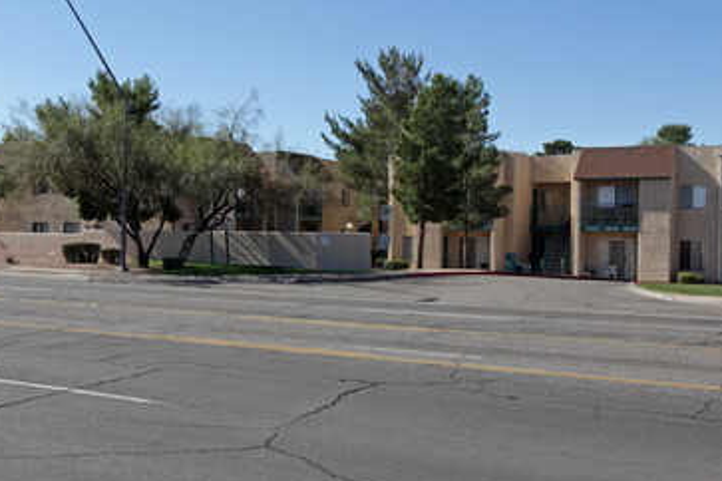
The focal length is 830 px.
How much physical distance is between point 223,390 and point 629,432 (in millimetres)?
4059

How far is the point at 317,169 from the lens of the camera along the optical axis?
40.8 meters

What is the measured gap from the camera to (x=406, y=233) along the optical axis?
50.1 m

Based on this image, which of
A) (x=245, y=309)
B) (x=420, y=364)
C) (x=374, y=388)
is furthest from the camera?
(x=245, y=309)

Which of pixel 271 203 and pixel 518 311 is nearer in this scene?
pixel 518 311

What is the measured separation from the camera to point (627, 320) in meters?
17.5

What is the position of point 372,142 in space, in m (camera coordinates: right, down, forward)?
(0.78, -6.82, 57.29)

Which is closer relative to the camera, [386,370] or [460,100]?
[386,370]

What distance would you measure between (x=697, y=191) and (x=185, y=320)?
36.3 metres

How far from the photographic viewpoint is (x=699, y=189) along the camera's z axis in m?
44.7

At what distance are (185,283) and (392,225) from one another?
76.7 feet

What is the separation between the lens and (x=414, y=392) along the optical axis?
29.4 feet

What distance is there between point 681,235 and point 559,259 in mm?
6974

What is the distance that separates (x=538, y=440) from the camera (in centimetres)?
716

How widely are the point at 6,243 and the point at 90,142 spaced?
567 inches

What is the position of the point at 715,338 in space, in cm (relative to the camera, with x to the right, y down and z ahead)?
(586, 163, 1428)

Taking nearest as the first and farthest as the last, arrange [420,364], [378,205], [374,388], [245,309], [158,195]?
1. [374,388]
2. [420,364]
3. [245,309]
4. [158,195]
5. [378,205]

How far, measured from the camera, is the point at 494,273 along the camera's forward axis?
4292 cm

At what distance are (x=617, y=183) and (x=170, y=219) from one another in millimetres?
24674

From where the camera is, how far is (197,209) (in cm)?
3330

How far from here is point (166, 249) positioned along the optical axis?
127 feet

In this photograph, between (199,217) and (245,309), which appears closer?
(245,309)

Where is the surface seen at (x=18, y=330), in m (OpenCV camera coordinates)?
(-5.64, 1.49, 13.31)
